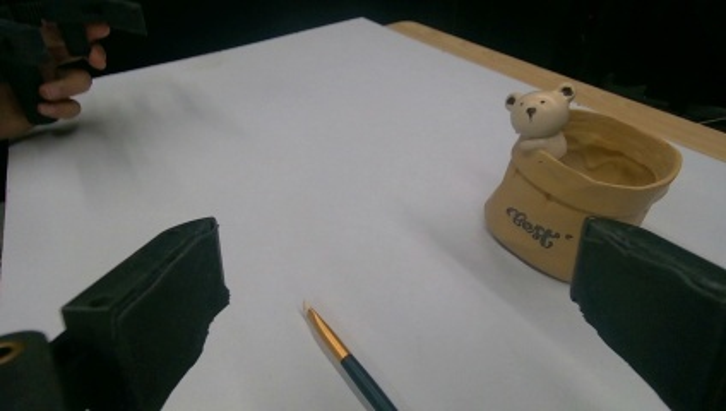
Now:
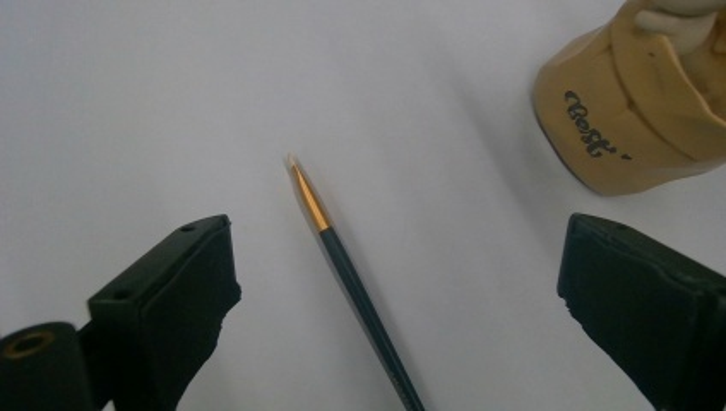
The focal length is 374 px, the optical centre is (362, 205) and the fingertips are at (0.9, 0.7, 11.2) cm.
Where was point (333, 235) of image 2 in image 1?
[353, 360]
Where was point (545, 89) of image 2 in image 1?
[492, 215]
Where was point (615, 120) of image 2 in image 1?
[546, 212]
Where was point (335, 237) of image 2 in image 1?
[355, 361]
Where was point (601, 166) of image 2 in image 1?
[557, 253]
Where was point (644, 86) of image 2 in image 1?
[548, 181]
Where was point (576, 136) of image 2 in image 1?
[528, 237]
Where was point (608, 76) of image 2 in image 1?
[525, 186]
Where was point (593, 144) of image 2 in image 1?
[542, 238]
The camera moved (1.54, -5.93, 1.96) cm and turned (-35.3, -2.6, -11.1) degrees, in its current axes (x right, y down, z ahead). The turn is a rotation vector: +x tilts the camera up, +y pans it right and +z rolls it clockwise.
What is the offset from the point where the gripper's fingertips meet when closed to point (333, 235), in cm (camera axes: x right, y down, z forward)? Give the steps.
In image 1: (353, 360)
Lens distortion: small
Without the rotation = (353, 360) rotated by (35.3, 2.6, 11.1) degrees = (365, 119)
Shift in y = 119 - 235 = -116 px
Pixels from centre = 119 - 205 = -86 px
Depth = (focal length × move down - pixels from centre × move ahead) / shift = (374 × (-5.93) - (-86) × 1.96) / (-116) = (-2217.82 - (-168.56)) / (-116) = -2049.26 / (-116) = 17.7 cm
Right of the camera = (x - centre x) × depth / focal length = (333 - 362) × 17.7 / 374 = -1.4 cm
Down from the camera = (y - centre y) × depth / focal length = (235 - 205) × 17.7 / 374 = 1.4 cm
From the fingertips = (right, down, depth) - fingertips = (-1.4, 1.4, 17.7) - (0.9, 0.7, 11.2) = (-2.3, 0.7, 6.5) cm
Between the fingers? no
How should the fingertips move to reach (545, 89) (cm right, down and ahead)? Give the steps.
In image 1: (492, 215)
Lens distortion: small
Without the rotation = (492, 215) rotated by (35.3, 2.6, 11.1) degrees = (557, -10)
Shift in y = -10 - 89 = -99 px
Pixels from centre = -10 - 205 = -215 px
Depth = (focal length × move down - pixels from centre × move ahead) / shift = (374 × (-5.93) - (-215) × 1.96) / (-99) = (-2217.82 - (-421.4)) / (-99) = -1796.42 / (-99) = 18.1 cm
Right of the camera = (x - centre x) × depth / focal length = (545 - 362) × 18.1 / 374 = 8.9 cm
Down from the camera = (y - centre y) × depth / focal length = (89 - 205) × 18.1 / 374 = -5.6 cm
From the fingertips = (right, down, depth) - fingertips = (8.9, -5.6, 18.1) - (0.9, 0.7, 11.2) = (8.0, -6.3, 6.9) cm
Between the fingers? no
